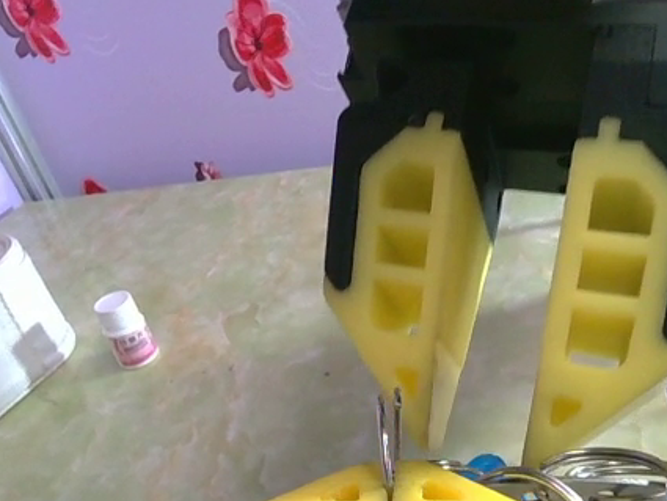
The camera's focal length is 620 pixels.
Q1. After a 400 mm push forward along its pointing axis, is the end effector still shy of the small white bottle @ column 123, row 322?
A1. no

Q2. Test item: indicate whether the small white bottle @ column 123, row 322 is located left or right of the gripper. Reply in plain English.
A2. The small white bottle @ column 123, row 322 lies to the gripper's left.

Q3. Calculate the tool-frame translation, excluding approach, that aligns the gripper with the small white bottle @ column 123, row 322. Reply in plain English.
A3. The sideways and vertical offset from the gripper's axis to the small white bottle @ column 123, row 322 is 184 mm to the left and 167 mm down.

